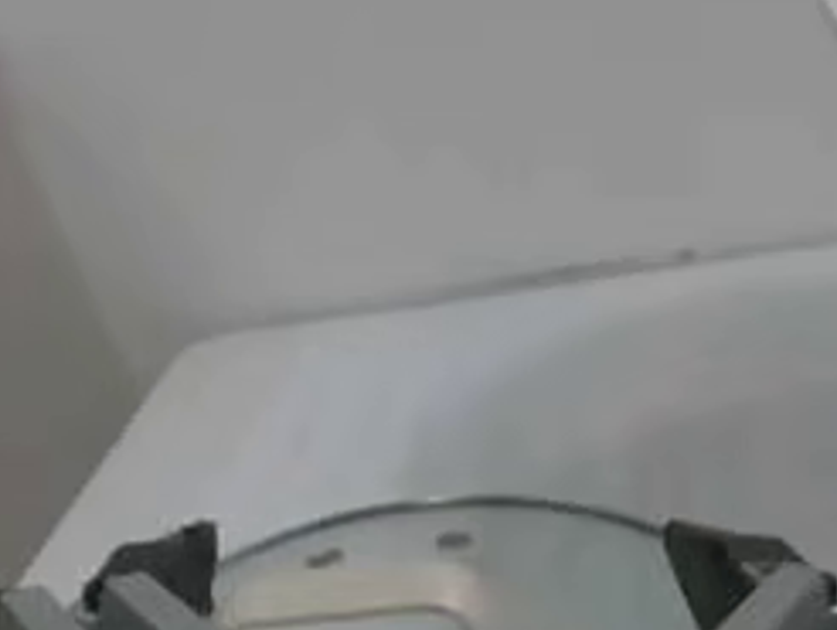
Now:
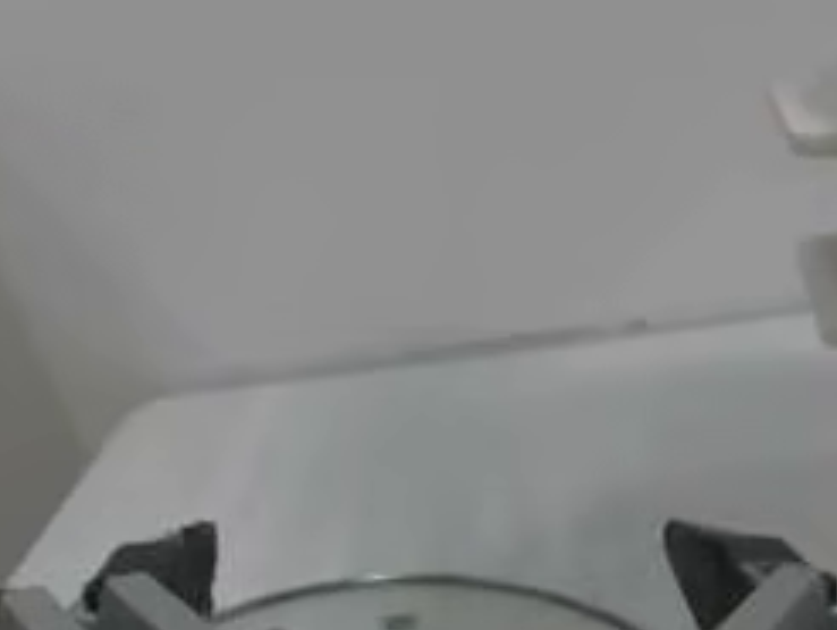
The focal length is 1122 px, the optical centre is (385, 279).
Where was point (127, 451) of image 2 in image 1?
[179, 387]
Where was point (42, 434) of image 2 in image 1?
[94, 375]
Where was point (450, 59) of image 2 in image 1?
out of view
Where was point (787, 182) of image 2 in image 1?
out of view
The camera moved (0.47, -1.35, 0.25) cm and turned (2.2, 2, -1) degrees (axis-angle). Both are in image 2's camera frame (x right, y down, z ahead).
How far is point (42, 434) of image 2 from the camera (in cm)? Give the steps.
In image 1: (94, 375)
Lens distortion: small
With the camera's turn undone = (94, 375) rotated by (-2.2, -2, 1) degrees = (49, 414)
Disparity in y = 414 - 434 = -20 px
Pixels from centre = 414 - 279 = 135 px
Depth = (focal length * move down - pixels from centre * move ahead) / disparity = (1122 * (-1.35) - 135 * 0.25) / (-20) = (-1514.7 - 33.75) / (-20) = -1548.45 / (-20) = 77.4 cm
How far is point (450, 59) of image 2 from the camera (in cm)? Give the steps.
In image 1: out of view, so can't triangulate
Depth by eye: about 65.7 cm
